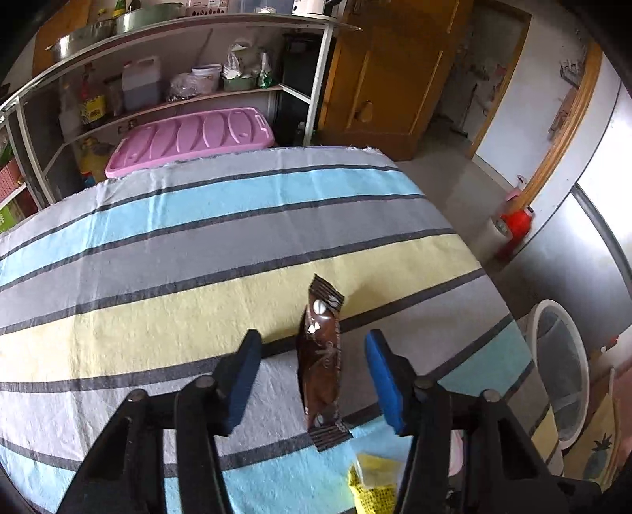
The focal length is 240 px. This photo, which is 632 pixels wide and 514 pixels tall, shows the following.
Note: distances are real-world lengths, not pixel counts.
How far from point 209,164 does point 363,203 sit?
15.2cm

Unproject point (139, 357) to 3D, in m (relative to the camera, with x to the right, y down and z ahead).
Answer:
(-0.095, 0.047, 0.103)

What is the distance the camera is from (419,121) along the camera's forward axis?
3.781ft

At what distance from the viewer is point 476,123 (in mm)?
2298

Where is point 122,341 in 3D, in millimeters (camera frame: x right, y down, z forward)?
(-110, 41, 105)

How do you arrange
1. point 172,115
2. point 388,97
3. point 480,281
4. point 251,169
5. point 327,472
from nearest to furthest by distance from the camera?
point 327,472
point 480,281
point 251,169
point 172,115
point 388,97

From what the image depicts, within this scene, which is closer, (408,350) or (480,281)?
(408,350)

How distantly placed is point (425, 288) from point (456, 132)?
3.528 metres

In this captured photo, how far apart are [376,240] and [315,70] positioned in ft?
3.129

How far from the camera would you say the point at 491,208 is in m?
1.385

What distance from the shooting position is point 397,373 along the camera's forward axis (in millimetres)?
82

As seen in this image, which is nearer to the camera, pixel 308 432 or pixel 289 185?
pixel 308 432

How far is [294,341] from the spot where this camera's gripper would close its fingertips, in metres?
0.010

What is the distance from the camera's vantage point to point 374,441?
101 mm

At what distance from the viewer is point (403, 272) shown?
0.168 metres

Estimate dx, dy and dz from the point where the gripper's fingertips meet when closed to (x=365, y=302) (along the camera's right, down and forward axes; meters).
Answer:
(0.033, -0.016, 0.018)

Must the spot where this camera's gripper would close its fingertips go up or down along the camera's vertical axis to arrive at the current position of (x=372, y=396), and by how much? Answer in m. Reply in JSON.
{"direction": "down", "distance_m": 0.032}

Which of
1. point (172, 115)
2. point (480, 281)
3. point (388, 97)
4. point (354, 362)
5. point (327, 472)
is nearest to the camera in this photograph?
point (327, 472)

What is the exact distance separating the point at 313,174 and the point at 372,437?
0.214 metres

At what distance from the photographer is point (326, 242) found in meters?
0.172

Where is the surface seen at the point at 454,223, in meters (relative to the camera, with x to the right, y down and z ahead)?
(0.768, -0.261, 1.131)

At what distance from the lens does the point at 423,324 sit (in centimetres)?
14.5

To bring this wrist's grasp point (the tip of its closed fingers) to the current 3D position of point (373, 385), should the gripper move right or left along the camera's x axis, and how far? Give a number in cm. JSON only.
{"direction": "right", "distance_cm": 3.3}

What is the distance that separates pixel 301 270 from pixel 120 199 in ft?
0.593

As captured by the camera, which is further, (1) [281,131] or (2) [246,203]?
(1) [281,131]

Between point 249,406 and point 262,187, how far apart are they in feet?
0.548

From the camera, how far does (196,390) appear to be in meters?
0.068
